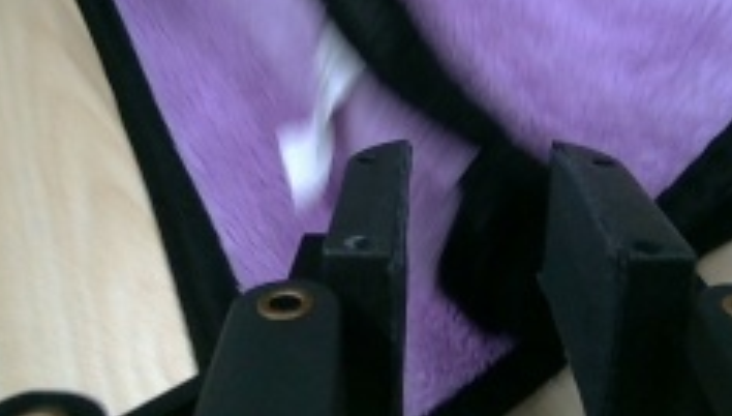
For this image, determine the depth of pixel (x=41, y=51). It's about 22.7 centimetres away.
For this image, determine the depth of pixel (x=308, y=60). It's about 18.8 centimetres away.
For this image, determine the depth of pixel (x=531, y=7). It's about 19.4 centimetres away.
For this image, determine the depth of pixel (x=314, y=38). It's about 18.9 centimetres away.
